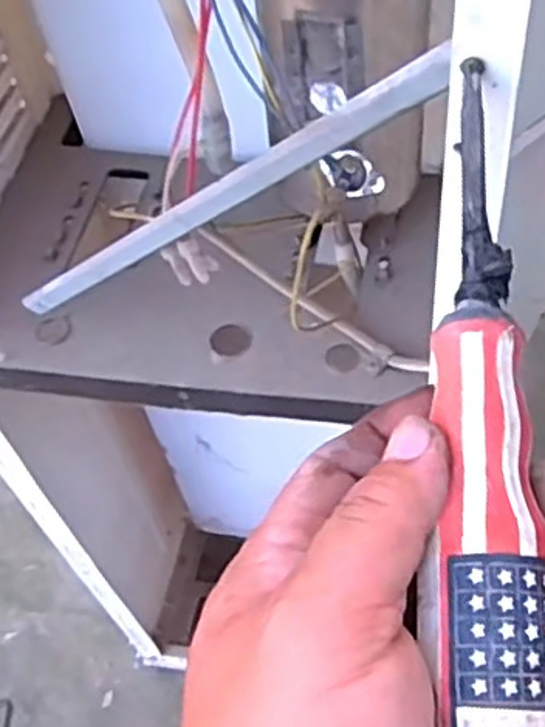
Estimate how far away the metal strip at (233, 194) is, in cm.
35.2
